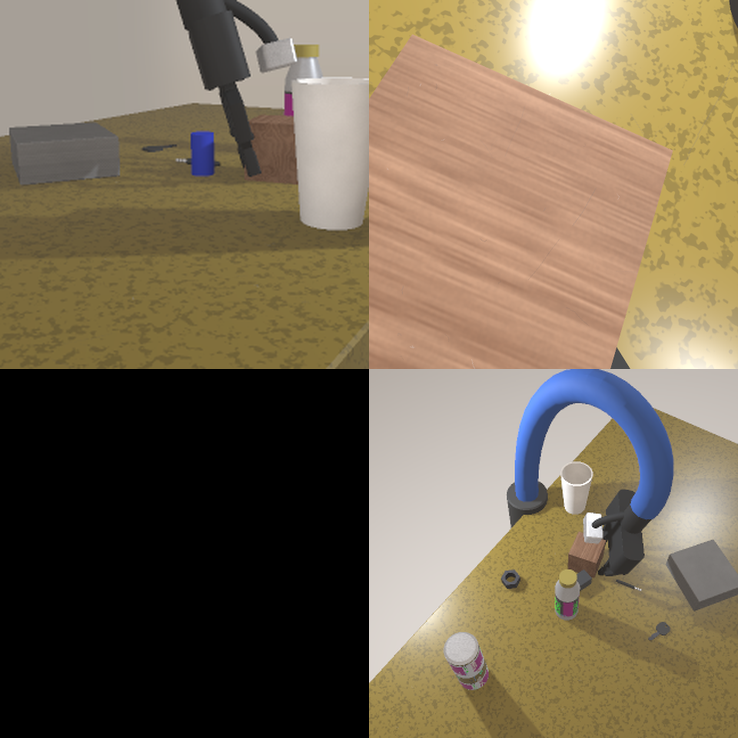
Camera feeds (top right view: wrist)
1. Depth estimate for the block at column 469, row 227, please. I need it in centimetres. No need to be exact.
roughly 4 cm
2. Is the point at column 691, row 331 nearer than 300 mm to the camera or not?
yes
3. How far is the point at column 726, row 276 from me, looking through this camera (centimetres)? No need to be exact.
roughly 11 cm
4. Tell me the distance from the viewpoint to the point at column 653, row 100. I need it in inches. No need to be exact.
roughly 5 in
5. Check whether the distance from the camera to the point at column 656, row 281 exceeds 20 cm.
no
